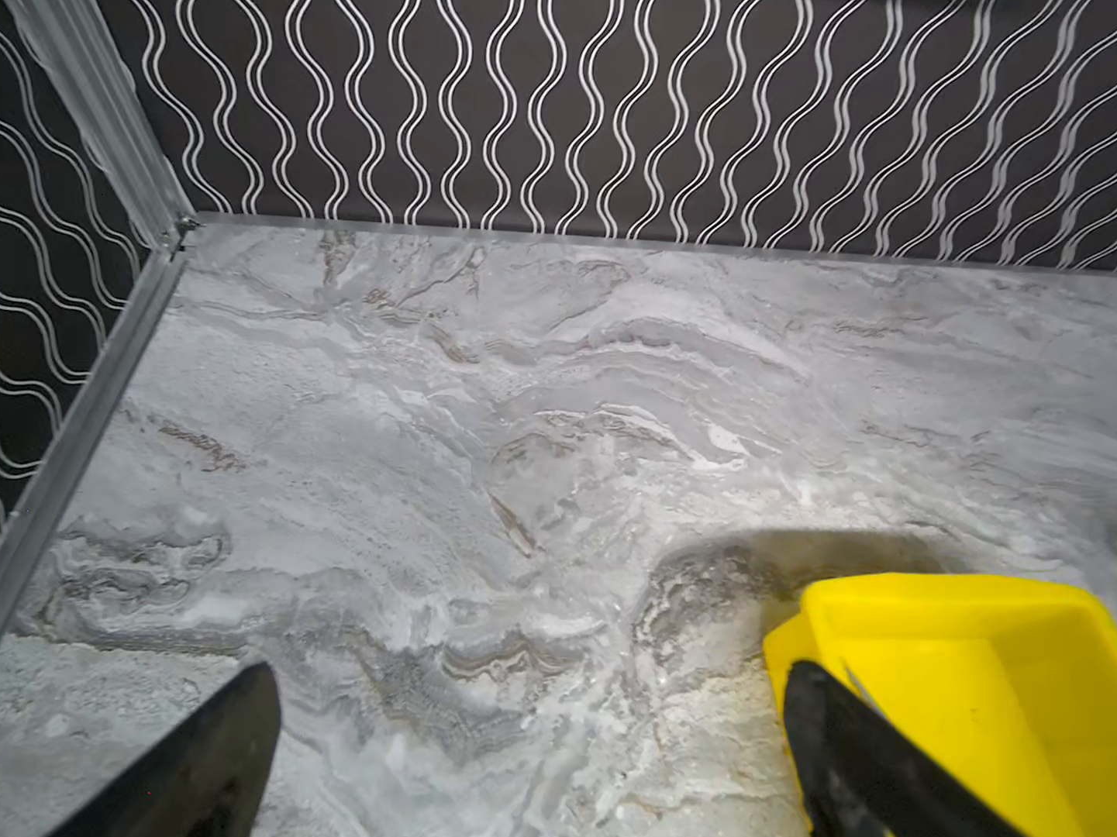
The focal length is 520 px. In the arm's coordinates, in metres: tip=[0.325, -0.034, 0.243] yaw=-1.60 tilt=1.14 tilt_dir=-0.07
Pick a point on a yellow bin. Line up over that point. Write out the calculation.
Yellow bin: pixel (994, 664)
Where the gripper would land: (494, 799)
Gap right in the image ≈ 0.323 m
Gap up in the image ≈ 0.065 m
Image right, in the arm's axes = (cos(yaw), sin(yaw)) = (cos(-1.60), sin(-1.60)) = (-0.029, -1.000)
Image up, in the arm's axes = (-sin(yaw), cos(yaw)) = (1.000, -0.029)
Move = gap right · image right + gap up · image up = 0.323 · (-0.029, -1.000) + 0.065 · (1.000, -0.029) = (0.056, -0.325) m
New position = tip + move = (0.325, -0.034) + (0.056, -0.325) = (0.381, -0.359) m
Distance to move = √(0.056² + (-0.325)²) = 0.330 m
Lined up to begin with (within 0.02 m)? 0.330 ≥ 0.02, so no
